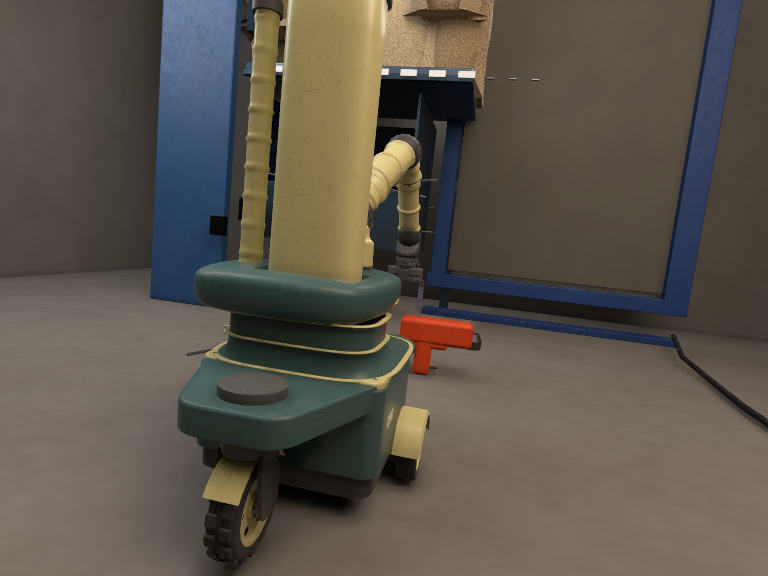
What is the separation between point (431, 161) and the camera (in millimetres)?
3015

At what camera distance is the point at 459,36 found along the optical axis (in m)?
2.59

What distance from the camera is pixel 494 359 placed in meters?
2.02

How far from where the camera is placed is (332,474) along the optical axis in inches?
30.07

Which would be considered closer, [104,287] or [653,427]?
[653,427]

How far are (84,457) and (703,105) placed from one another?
10.913ft

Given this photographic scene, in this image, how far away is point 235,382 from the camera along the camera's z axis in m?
0.65

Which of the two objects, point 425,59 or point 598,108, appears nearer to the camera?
point 425,59

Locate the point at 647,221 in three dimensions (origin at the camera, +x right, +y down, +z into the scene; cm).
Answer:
(162.0, -40.9, 283.9)

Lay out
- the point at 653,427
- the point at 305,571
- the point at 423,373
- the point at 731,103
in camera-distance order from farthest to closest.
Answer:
the point at 731,103, the point at 423,373, the point at 653,427, the point at 305,571

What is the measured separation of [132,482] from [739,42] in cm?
430.5

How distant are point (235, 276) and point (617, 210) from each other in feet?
9.04

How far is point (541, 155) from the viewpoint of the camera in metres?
2.93

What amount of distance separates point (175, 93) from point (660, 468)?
2.67m

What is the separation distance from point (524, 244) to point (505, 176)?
0.46 meters

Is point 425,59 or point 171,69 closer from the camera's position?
point 171,69

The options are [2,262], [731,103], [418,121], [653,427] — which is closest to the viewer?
[653,427]

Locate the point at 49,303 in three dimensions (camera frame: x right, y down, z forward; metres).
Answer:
(-1.609, 0.075, 2.222)

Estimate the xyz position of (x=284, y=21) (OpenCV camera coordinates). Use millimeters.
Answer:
(-552, -1478, 2562)

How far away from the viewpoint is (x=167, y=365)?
149.3 cm

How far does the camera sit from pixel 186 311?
236.0 cm

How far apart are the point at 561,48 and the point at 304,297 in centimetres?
287.7

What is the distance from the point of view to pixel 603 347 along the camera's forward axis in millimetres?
2535
